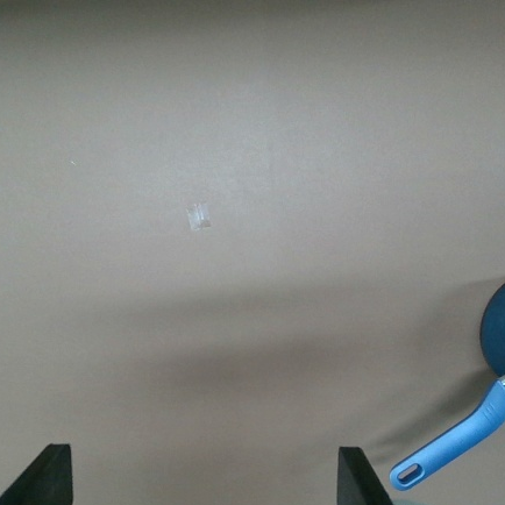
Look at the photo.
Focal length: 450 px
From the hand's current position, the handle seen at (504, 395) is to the right.
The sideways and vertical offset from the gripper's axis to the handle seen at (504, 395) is 30 centimeters right and 8 centimeters down.
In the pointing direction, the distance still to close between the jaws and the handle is 31 centimeters.
